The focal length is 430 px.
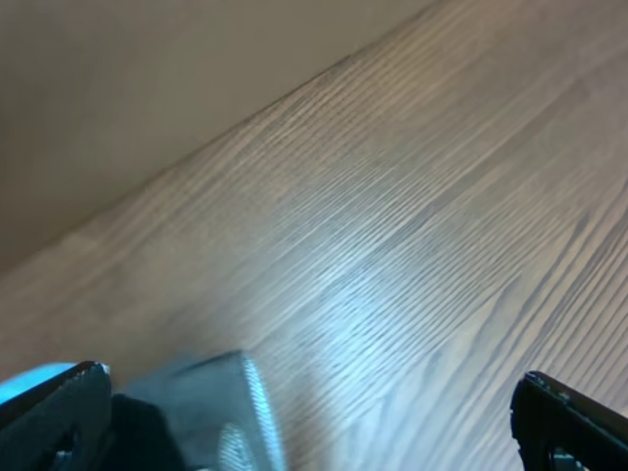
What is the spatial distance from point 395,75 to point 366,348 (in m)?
0.261

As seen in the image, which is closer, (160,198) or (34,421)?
(34,421)

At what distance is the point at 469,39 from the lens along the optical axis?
43.3 cm

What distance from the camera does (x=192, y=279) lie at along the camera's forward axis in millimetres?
336

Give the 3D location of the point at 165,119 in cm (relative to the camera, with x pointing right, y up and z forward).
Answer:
(-10.6, 8.3, 30.3)

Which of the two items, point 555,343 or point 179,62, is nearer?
point 179,62

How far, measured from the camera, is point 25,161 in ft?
0.811

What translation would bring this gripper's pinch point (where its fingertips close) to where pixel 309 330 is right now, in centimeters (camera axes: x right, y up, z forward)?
(-0.3, -3.9, 23.3)

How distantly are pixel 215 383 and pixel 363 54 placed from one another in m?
0.337

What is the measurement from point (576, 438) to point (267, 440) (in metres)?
0.189

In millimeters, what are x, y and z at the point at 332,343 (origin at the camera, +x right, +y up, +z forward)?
(14, -83, 325)

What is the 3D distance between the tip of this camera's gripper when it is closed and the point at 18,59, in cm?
20.3

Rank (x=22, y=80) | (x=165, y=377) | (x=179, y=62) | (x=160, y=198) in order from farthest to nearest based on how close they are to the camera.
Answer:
(x=160, y=198)
(x=179, y=62)
(x=165, y=377)
(x=22, y=80)

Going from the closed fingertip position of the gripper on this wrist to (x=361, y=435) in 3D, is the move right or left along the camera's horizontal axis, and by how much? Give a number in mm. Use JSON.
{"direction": "right", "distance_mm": 35}

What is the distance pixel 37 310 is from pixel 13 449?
304 millimetres

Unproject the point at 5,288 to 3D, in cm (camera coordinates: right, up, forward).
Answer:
(-23.8, -4.1, 32.6)

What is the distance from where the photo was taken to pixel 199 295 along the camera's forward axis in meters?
0.332

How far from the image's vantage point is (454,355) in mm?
327

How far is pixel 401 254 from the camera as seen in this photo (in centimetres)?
35.2

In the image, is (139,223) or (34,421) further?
(139,223)

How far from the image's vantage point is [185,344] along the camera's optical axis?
1.047 ft

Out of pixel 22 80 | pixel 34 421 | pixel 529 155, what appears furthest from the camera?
pixel 529 155

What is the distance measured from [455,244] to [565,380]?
0.436 feet

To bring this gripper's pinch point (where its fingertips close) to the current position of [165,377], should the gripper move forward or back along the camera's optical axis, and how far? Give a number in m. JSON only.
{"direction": "forward", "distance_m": 0.140}

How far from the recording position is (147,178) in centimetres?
35.3

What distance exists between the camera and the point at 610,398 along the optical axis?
32.2cm
